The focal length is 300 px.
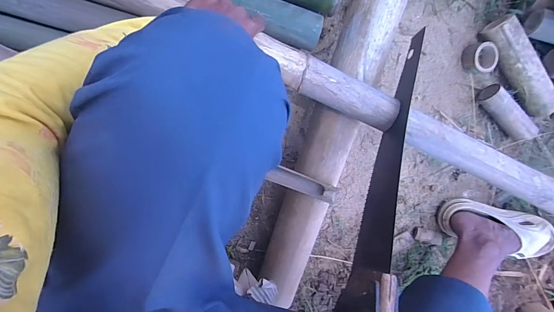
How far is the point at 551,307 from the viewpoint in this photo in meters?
0.72

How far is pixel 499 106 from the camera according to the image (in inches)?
26.28

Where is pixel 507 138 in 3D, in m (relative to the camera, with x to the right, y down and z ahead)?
(0.553, -0.042, 0.719)

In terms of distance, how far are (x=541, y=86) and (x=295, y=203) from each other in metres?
0.62

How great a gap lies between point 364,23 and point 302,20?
0.335ft

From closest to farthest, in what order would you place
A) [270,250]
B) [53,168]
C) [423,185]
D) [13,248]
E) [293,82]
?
1. [13,248]
2. [53,168]
3. [293,82]
4. [270,250]
5. [423,185]

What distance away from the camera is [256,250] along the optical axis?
67.0cm

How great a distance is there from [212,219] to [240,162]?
1.58 inches

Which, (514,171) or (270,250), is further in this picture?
(270,250)

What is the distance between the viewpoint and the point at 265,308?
448mm

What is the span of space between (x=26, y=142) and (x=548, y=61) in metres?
0.95

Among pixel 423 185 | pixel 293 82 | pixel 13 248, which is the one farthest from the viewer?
pixel 423 185

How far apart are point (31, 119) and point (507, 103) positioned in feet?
2.68

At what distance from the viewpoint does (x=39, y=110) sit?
0.19 meters

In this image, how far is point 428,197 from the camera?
2.313 feet

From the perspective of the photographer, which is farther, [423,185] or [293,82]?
[423,185]

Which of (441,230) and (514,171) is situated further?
(441,230)

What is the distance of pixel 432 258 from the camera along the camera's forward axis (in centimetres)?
71.8

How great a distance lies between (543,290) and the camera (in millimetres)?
737

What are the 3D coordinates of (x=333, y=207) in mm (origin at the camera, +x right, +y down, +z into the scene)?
(128, 115, 677)

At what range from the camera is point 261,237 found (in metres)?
0.67

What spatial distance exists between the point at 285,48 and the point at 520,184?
446 mm

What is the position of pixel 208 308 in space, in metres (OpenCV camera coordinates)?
(-0.078, 0.173, 0.340)
